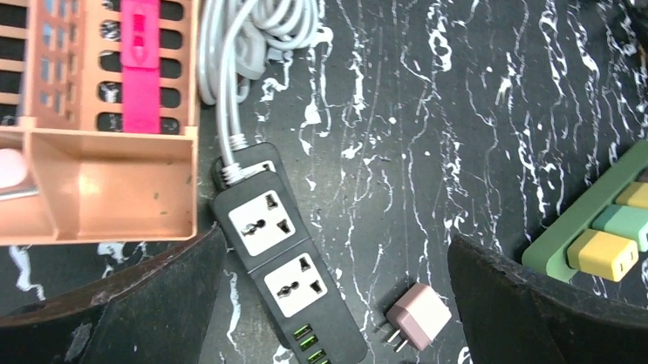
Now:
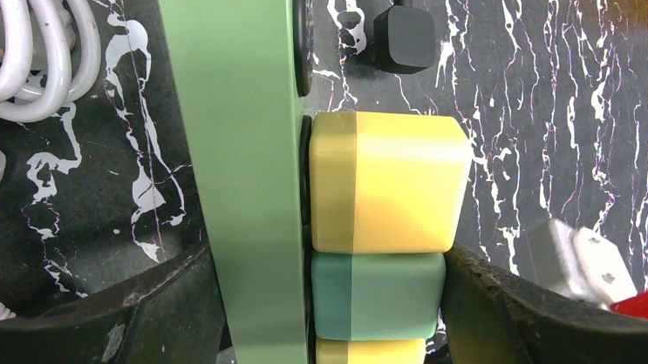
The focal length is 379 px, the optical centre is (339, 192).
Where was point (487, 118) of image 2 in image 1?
[536, 138]
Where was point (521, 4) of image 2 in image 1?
[566, 67]
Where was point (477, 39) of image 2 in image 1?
[530, 81]
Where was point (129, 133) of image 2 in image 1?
[312, 80]
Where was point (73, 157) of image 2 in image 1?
[284, 84]
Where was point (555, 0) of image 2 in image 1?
[595, 69]
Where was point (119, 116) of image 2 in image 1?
[309, 70]
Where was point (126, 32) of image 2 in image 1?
[323, 32]
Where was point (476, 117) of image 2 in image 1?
[526, 133]
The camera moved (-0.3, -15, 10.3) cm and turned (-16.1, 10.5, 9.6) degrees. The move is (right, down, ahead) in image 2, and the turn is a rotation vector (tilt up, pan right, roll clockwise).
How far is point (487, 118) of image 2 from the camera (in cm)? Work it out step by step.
In image 1: (536, 138)
Lens distortion: small
With the camera's turn undone = (536, 138) rotated by (16.1, -10.5, -9.6) degrees = (448, 2)
Disparity in y = 2 - 118 = -116 px
Pixels from centre = 2 - 192 = -190 px
Depth = (focal length * move down - pixels from centre * move ahead) / disparity = (379 * (-15) - (-190) * 10.3) / (-116) = (-5685 - (-1957)) / (-116) = -3728 / (-116) = 32.1 cm
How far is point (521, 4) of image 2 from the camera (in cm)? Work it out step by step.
In image 1: (566, 67)
Lens distortion: small
With the camera's turn undone = (566, 67) rotated by (16.1, -10.5, -9.6) degrees = (473, -84)
Disparity in y = -84 - 4 = -88 px
Pixels from centre = -84 - 192 = -276 px
Depth = (focal length * move down - pixels from centre * move ahead) / disparity = (379 * (-15) - (-276) * 10.3) / (-88) = (-5685 - (-2842.8)) / (-88) = -2842.2 / (-88) = 32.3 cm
